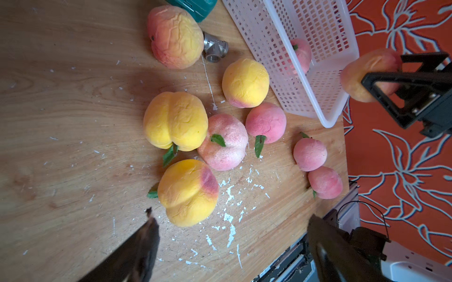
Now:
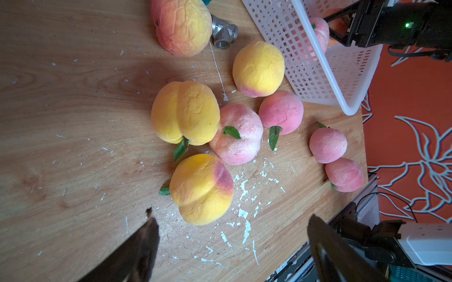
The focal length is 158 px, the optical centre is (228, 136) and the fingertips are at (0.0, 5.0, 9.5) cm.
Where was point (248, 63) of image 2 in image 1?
[236, 77]
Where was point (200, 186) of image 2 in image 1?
[186, 189]
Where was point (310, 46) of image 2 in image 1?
[292, 65]
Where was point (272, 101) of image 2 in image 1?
[258, 112]
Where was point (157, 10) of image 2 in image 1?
[153, 27]
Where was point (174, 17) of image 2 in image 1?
[168, 35]
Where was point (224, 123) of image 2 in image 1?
[211, 132]
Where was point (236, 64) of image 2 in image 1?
[225, 77]
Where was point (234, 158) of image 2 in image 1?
[219, 164]
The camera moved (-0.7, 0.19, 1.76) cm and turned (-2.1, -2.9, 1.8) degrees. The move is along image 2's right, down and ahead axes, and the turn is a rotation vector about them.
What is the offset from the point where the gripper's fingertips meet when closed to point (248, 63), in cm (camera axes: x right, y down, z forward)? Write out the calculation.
Same point in image 1: (236, 77)
Lens distortion: small
With the camera's turn undone = (236, 77) rotated by (2.1, 2.9, -1.8) degrees = (242, 70)
Disparity in y = 70 − 63 = 7 px, too small to triangulate
Depth by eye ≈ 22.4 cm
Right of the camera ≈ 2.9 cm
Down from the camera ≈ -9.7 cm
Offset = (right, down, depth) − fingertips = (2.9, -9.7, 22.4) − (0.0, 5.0, 9.5) = (2.9, -14.7, 12.9) cm
Between the fingers? no
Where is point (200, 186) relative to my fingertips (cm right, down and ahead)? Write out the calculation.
Same point in image 1: (186, 189)
Lens distortion: small
With the camera's turn undone = (186, 189) rotated by (2.1, 2.9, -1.8) degrees = (196, 183)
Disparity in x = 196 − 200 = -4 px, too small to triangulate
Depth by eye ≈ 17.3 cm
Right of the camera ≈ -3.1 cm
Down from the camera ≈ 5.1 cm
Offset = (right, down, depth) − fingertips = (-3.1, 5.1, 17.3) − (0.0, 5.0, 9.5) = (-3.1, 0.1, 7.8) cm
Between the fingers? no
